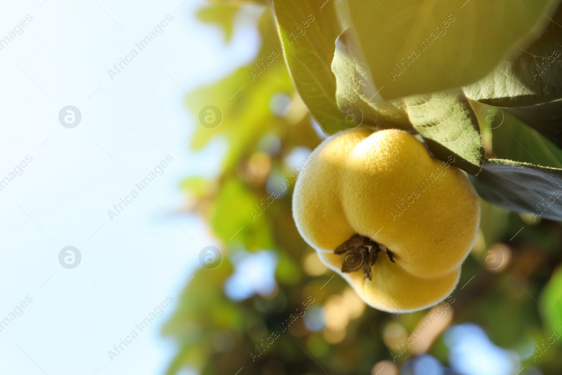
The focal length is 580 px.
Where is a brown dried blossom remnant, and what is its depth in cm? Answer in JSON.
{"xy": [361, 254], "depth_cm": 26.9}
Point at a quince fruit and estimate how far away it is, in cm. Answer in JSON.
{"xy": [387, 217], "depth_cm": 23.2}
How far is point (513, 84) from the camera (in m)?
0.23
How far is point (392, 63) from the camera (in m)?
0.19
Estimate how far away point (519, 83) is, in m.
0.23
